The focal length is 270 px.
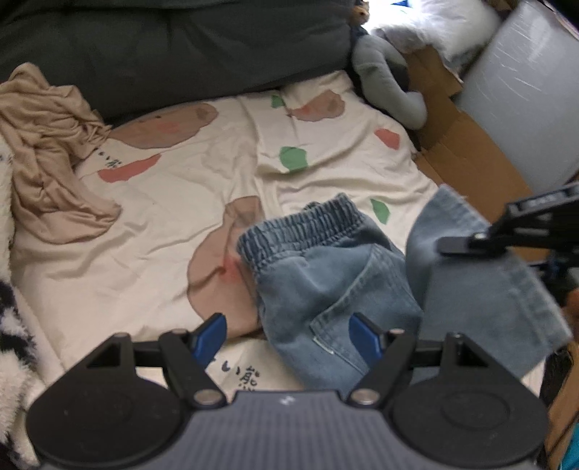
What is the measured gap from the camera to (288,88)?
1.765 feet

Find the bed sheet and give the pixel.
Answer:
(173, 223)

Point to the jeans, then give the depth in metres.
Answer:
(325, 282), 0.257 metres

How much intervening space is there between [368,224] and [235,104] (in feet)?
1.16

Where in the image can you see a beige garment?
(50, 152)

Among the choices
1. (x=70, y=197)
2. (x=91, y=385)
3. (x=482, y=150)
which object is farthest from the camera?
(x=482, y=150)

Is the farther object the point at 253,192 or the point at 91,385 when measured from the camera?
the point at 253,192

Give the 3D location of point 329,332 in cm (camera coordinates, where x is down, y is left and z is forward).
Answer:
(8.6, -4.0, 25.8)

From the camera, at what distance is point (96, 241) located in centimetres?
23.0

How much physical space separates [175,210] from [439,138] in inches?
30.81

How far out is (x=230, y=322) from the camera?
244 mm

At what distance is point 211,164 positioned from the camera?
36.4 cm

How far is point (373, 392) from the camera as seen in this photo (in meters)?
0.06

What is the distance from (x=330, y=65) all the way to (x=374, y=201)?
36.6 cm

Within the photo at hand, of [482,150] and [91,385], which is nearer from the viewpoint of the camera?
[91,385]

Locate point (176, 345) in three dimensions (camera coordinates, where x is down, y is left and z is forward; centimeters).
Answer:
(3.3, 3.9, 8.1)

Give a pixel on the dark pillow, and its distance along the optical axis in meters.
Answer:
(173,47), 0.316 meters

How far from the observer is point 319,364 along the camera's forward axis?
0.24 metres

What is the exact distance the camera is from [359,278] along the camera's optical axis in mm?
286

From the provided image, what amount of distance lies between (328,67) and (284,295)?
57.0 cm

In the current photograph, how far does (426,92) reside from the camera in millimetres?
638
